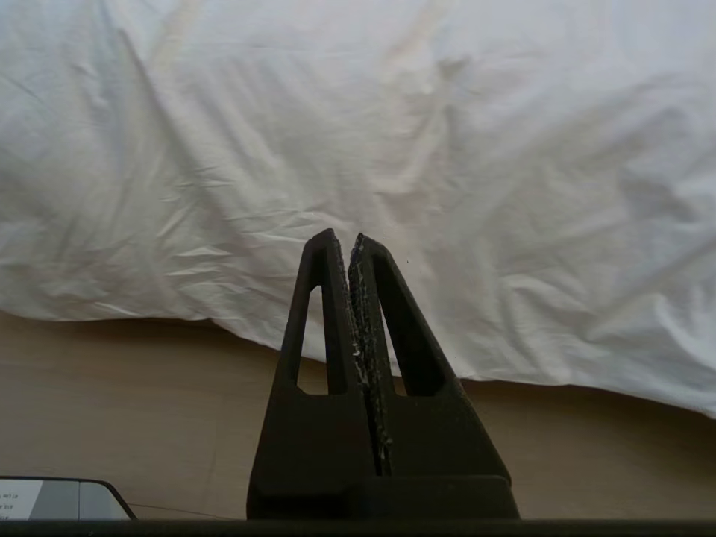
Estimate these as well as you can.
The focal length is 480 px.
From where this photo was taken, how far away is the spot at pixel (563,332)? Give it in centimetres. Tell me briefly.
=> Close to 55.0 centimetres.
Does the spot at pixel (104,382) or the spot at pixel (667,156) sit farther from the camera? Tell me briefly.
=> Farther: the spot at pixel (104,382)
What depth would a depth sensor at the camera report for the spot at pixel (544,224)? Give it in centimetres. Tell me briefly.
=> It's about 50.6 centimetres away.
